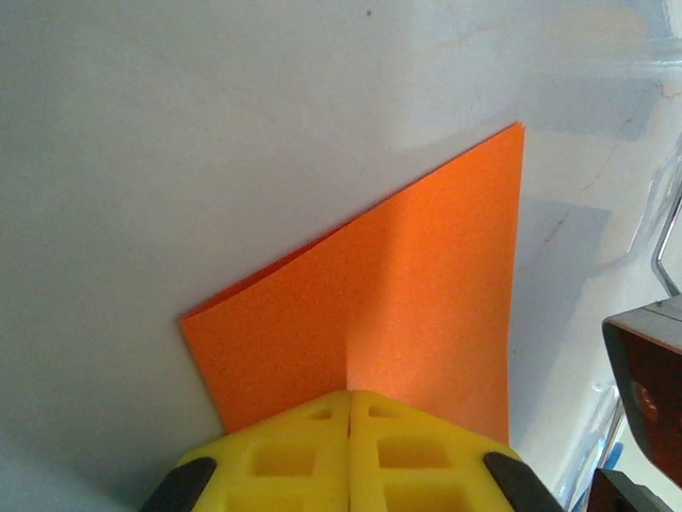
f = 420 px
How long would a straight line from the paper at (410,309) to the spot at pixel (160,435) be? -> Looks like 5.9 cm.
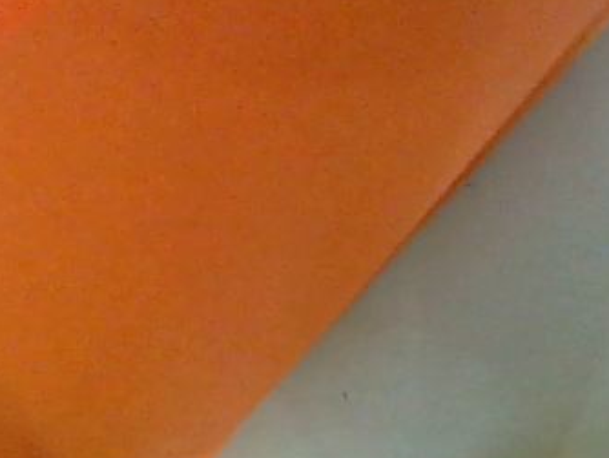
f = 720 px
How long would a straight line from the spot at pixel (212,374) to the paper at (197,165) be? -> Looks like 2.6 cm.
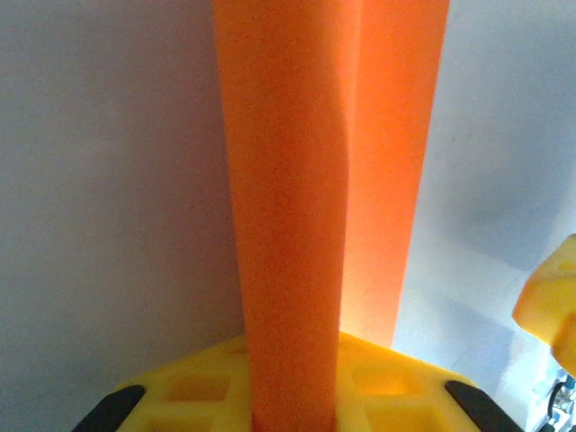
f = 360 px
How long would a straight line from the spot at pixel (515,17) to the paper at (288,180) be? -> Looks like 12.7 cm.
